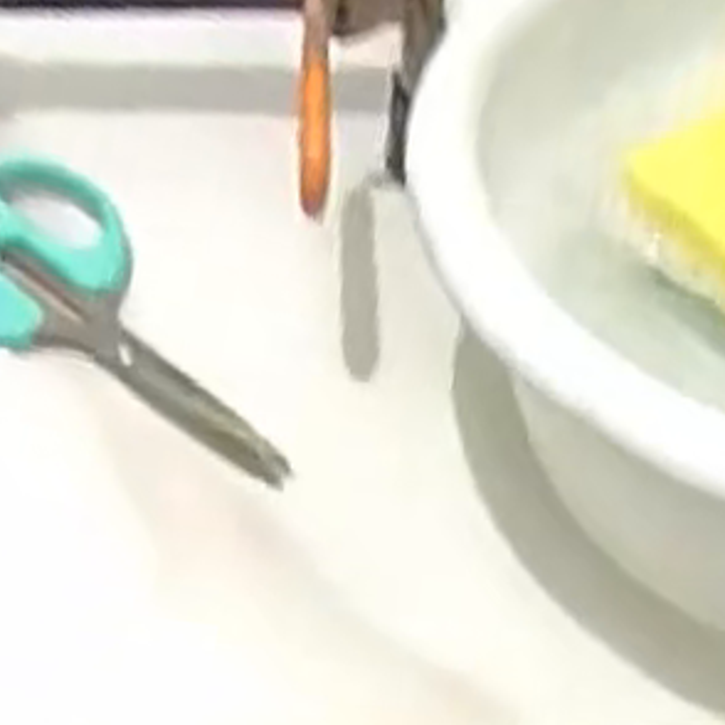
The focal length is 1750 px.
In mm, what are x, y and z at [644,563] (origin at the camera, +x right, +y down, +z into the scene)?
(59, 42, 362)

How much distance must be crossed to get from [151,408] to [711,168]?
0.141m

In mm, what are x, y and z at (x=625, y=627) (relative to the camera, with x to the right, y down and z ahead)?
(55, 56, 364)

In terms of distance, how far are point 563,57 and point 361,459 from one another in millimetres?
106

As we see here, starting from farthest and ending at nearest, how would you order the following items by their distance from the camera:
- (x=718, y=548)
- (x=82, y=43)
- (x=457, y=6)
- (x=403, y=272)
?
(x=82, y=43) > (x=403, y=272) > (x=457, y=6) > (x=718, y=548)

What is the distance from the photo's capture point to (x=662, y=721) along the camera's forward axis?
1.125 ft

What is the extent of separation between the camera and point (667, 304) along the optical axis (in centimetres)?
38.1

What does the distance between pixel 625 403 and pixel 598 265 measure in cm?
9.9

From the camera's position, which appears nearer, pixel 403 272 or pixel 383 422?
pixel 383 422

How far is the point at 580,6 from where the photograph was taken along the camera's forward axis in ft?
1.341

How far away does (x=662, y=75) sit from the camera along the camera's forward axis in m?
0.419

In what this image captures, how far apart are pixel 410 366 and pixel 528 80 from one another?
74 millimetres

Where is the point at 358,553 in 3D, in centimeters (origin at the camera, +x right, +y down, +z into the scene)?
(-0.1, 4.2, 38.1)

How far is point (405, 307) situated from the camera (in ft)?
1.446

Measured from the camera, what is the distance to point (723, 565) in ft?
1.167

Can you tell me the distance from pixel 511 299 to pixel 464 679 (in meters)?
0.086

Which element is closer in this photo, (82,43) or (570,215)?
(570,215)

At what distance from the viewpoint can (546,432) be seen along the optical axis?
1.169ft

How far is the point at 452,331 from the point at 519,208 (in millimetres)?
41

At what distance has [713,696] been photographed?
1.146ft

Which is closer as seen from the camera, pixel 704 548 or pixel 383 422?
pixel 704 548

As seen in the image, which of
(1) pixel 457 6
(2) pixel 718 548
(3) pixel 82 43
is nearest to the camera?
(2) pixel 718 548

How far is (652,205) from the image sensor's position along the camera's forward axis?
1.276 feet
